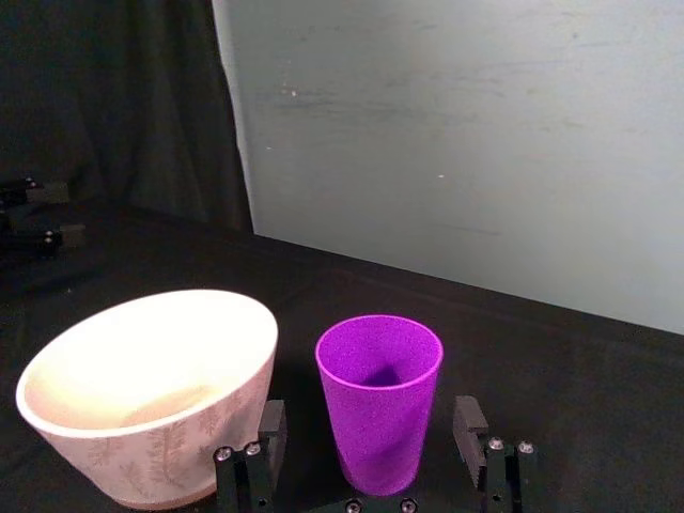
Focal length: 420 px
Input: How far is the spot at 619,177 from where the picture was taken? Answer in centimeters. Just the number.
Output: 57.9
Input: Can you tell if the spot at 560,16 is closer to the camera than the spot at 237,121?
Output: yes
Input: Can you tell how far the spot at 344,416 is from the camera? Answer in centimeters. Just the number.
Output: 20.4
